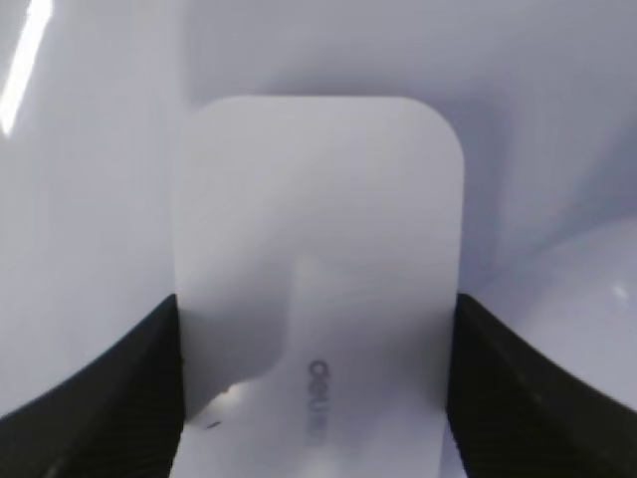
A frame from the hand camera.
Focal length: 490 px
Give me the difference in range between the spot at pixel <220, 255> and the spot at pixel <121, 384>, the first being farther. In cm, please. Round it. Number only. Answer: 3
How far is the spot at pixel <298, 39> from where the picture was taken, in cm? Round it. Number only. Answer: 12
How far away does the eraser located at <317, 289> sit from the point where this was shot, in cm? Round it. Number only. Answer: 11
